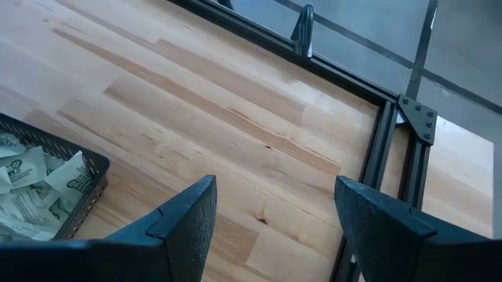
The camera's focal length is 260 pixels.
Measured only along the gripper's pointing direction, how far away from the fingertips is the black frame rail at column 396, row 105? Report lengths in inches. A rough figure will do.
Something like 10 inches.
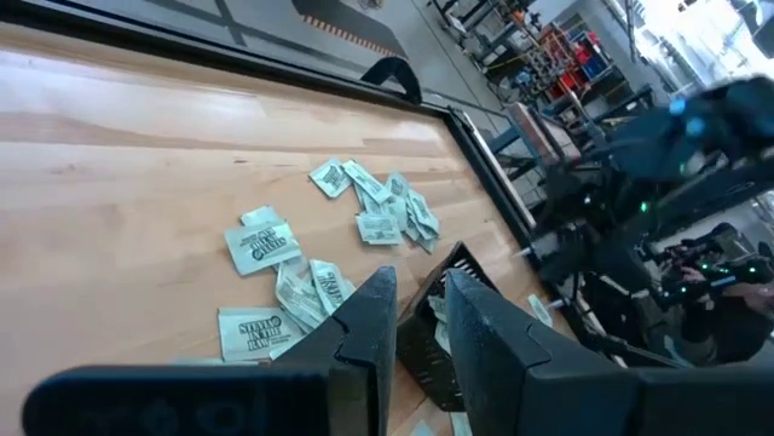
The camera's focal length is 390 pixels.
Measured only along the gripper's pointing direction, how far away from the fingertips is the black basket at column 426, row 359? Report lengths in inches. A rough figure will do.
Something like 7 inches.
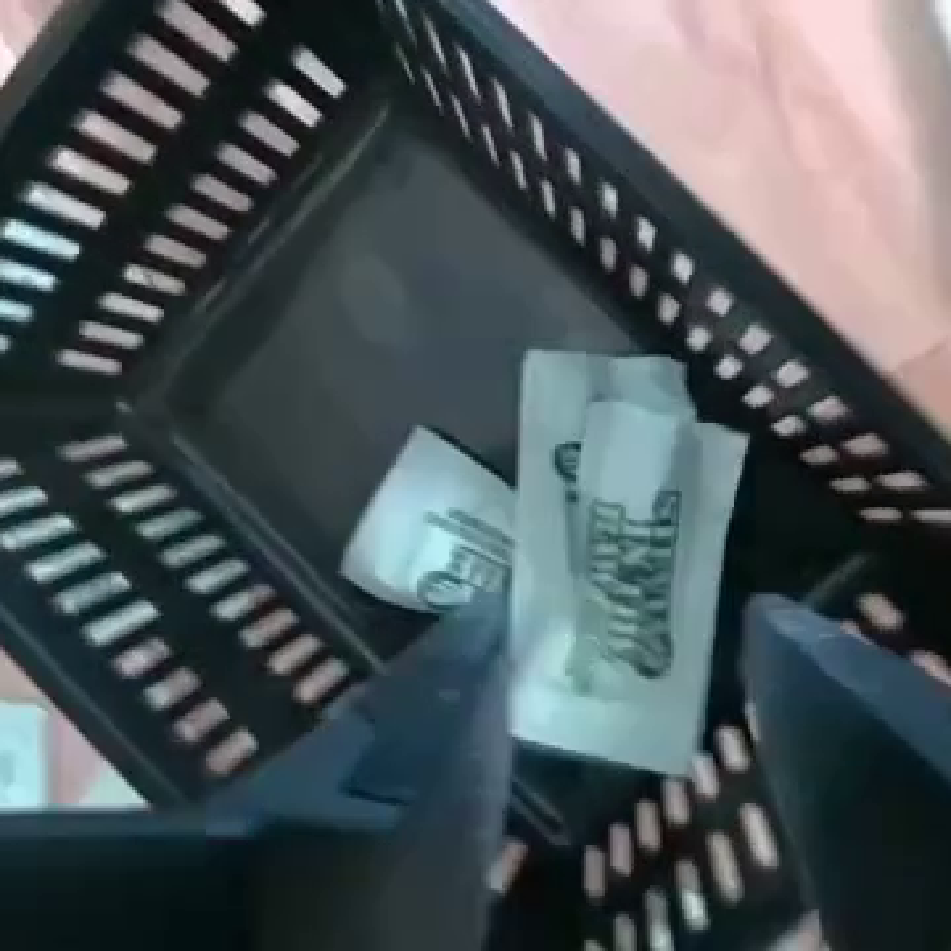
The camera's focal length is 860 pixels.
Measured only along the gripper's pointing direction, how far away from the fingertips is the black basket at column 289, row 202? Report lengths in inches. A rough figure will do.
Something like 3 inches.
